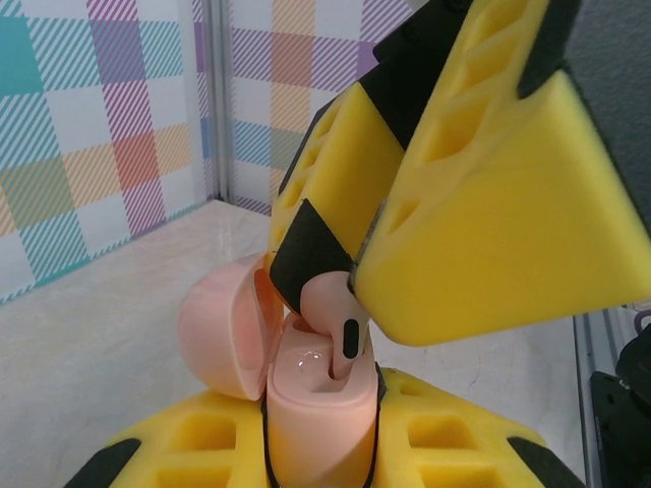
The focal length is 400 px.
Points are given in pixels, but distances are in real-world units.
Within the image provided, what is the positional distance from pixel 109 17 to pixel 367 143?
67.1cm

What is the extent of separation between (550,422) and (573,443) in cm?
2.8

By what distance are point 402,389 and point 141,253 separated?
2.209 ft

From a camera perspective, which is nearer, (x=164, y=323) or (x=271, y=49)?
(x=164, y=323)

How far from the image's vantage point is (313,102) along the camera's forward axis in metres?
0.761

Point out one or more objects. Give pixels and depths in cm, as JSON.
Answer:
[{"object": "pink charging case", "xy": [320, 412], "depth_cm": 6.2}, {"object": "pale pink earbud", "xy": [336, 320], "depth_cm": 8.3}]

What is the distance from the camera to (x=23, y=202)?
0.555 meters

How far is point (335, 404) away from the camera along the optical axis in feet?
0.206

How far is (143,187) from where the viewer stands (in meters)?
0.740

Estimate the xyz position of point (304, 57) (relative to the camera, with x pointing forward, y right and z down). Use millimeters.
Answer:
(732, -28, -346)

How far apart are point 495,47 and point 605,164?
26mm

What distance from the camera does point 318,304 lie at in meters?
0.085

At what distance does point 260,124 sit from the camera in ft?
2.744

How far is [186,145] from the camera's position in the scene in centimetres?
81.2

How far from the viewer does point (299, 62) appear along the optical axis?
74.1cm

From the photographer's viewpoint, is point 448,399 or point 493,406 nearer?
point 448,399

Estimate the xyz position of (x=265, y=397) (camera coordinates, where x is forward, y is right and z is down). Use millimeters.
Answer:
(73, -10, 28)
